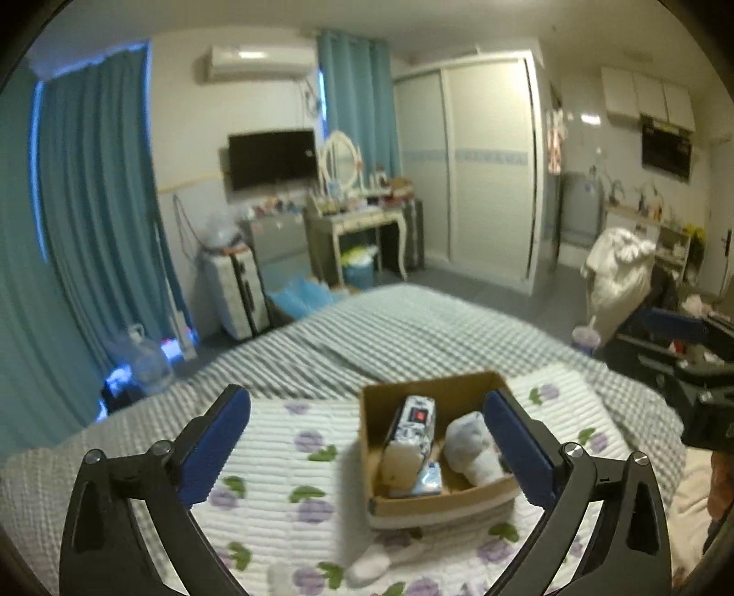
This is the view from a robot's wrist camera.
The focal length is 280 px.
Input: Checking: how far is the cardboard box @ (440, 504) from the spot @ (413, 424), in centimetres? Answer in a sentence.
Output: Going straight from the cardboard box @ (440, 504) to the spot @ (413, 424) covers 11 centimetres.
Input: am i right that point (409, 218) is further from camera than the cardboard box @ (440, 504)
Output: Yes.
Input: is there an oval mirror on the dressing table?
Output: yes, there's a white-framed oval mirror on it.
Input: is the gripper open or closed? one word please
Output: open
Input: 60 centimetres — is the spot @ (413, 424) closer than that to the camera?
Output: Yes.
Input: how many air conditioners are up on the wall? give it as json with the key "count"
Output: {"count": 1}
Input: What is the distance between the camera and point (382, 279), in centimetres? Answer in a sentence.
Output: Relative to the camera, point (382, 279) sits at a depth of 258 centimetres.
